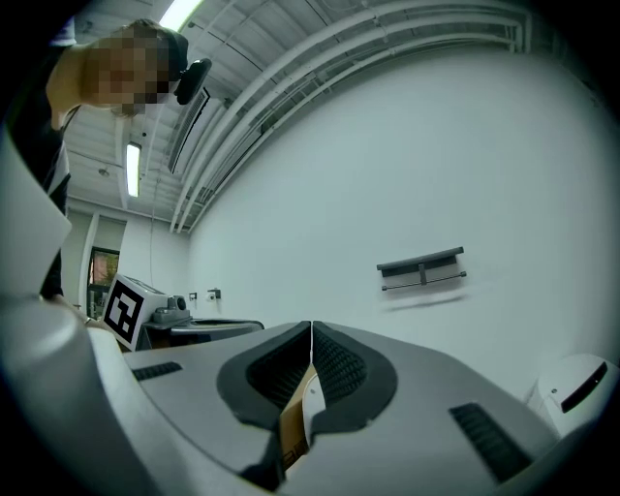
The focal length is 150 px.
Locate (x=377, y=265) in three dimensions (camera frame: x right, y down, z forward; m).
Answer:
(0.222, 0.061, 0.474)

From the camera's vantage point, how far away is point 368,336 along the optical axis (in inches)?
2.98

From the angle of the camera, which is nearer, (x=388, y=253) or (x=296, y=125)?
(x=388, y=253)

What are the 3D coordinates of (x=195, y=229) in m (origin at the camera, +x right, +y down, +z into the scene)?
(-2.533, -0.414, 2.669)

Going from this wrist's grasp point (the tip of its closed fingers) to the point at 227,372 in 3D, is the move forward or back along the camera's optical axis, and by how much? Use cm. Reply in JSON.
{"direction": "back", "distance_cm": 6.7}

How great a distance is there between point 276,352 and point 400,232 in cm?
59.9

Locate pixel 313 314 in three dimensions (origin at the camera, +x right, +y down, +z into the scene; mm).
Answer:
(6, 331, 694)

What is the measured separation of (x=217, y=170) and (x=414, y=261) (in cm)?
230.8

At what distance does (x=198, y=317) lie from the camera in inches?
73.40

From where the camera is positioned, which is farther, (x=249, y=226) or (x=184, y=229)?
(x=184, y=229)

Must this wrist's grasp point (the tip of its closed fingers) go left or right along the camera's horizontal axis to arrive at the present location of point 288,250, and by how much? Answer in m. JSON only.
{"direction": "left", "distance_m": 0.136}

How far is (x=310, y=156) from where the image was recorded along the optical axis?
0.904m

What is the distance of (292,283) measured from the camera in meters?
0.809

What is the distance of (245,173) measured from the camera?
1.502 m

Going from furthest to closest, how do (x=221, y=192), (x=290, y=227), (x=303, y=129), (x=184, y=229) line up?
(x=184, y=229), (x=221, y=192), (x=303, y=129), (x=290, y=227)

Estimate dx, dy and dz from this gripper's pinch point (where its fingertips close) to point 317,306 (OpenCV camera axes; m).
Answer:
(0.032, 0.234, 0.583)

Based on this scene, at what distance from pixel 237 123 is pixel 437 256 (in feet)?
5.904

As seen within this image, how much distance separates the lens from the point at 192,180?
158.6cm

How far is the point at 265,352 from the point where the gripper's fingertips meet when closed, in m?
0.050

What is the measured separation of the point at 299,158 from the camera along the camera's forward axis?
968mm

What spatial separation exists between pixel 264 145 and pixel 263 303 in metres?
1.582

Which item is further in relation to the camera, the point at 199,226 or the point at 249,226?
the point at 199,226

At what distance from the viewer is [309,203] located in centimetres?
83.2

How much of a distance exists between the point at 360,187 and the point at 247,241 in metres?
0.967

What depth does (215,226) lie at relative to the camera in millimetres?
1785

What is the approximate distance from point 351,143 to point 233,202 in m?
1.379

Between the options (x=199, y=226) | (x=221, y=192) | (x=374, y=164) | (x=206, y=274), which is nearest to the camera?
(x=374, y=164)
